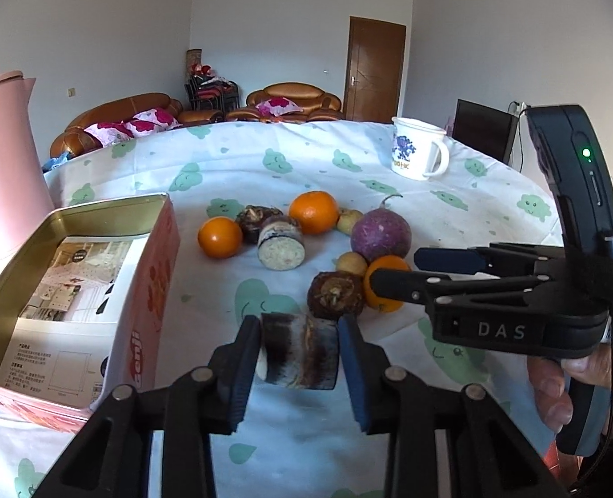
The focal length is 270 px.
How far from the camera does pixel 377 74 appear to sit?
3.528 meters

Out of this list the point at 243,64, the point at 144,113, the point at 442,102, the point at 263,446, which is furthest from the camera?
the point at 243,64

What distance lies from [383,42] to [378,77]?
617mm

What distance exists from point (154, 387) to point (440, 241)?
292 mm

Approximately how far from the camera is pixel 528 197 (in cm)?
35.1

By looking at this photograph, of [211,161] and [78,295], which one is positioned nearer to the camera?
[78,295]

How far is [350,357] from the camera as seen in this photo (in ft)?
0.303

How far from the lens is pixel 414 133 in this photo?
1.277 ft

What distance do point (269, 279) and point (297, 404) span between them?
0.103 metres

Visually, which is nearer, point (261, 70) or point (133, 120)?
point (133, 120)

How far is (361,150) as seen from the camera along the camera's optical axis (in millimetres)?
478

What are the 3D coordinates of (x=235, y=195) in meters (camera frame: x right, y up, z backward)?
(-0.087, 0.066, -0.323)

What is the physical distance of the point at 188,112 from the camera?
3.016 m

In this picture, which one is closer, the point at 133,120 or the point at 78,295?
the point at 78,295

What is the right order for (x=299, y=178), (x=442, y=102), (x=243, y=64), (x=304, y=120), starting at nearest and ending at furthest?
(x=299, y=178) → (x=442, y=102) → (x=304, y=120) → (x=243, y=64)

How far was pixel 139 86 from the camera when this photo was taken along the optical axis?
252.2cm

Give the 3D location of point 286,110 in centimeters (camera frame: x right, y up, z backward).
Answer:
(-24.0, 176.6, -314.5)

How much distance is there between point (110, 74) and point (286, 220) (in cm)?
342.3

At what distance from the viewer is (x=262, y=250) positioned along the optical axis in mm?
202

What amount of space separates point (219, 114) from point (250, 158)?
341.0 centimetres

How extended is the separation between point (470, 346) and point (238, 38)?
4.765m

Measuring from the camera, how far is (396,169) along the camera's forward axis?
44.9 cm

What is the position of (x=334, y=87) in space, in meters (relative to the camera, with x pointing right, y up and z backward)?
(0.448, 2.509, -3.679)
